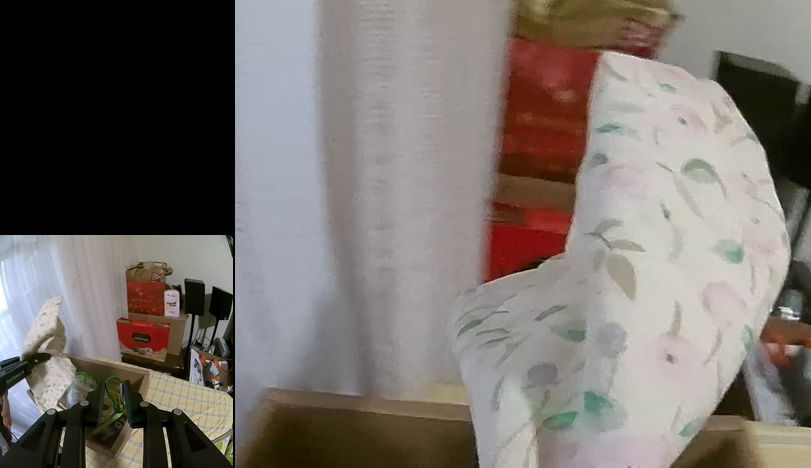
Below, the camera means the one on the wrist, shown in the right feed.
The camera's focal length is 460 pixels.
* **est. distance the point at [759, 82] to the floral cloth at [622, 300] (cm):** 75.9
* **point-to-point distance the open cardboard box at [337, 434]–the point at [439, 25] (cm):** 28.9
* **the point at [759, 82] distance from viewpoint (cm):** 67.5
* **camera distance difference the point at [439, 25] vs the floral cloth at [622, 300] (cm):** 18.1
* **spatial distance the point at [465, 40] to the point at [364, 344] (cm):** 23.7
* **the point at [465, 40] depth (from camera) (cm):** 30.8
* **depth to the open cardboard box at [337, 434] (cm):** 29.7
* **the point at [528, 425] / the point at [641, 390] distance (cm):** 2.0
